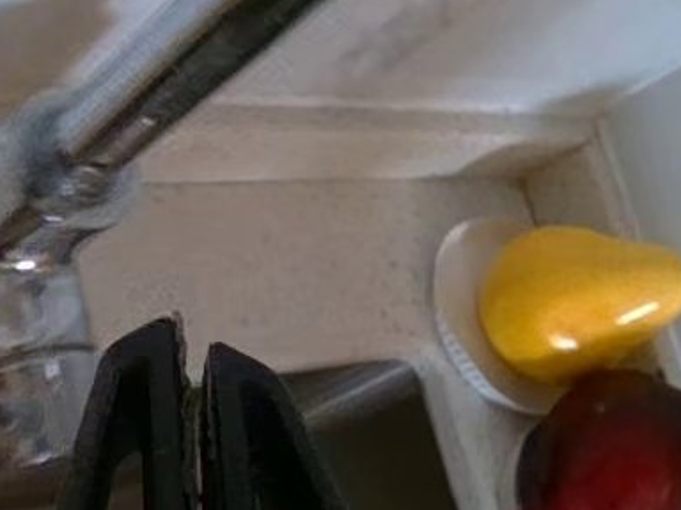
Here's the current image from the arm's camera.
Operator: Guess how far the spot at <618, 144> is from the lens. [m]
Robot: 0.657
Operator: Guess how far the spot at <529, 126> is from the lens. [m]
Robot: 0.631
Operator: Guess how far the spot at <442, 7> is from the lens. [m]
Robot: 0.470
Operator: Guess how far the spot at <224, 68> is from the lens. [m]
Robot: 0.305
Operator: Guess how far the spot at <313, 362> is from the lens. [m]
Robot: 0.541
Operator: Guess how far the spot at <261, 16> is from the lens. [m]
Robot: 0.290
